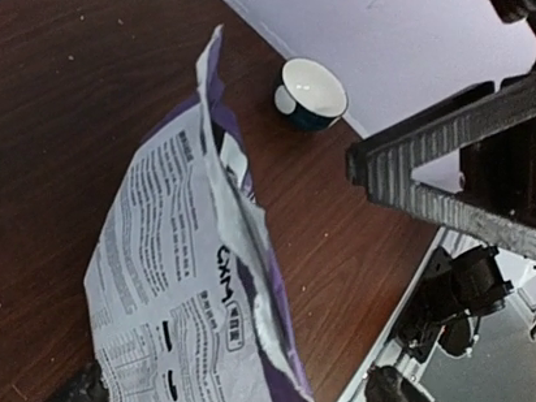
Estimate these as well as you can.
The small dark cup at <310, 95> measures 11 cm across.
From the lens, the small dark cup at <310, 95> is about 63 cm away.
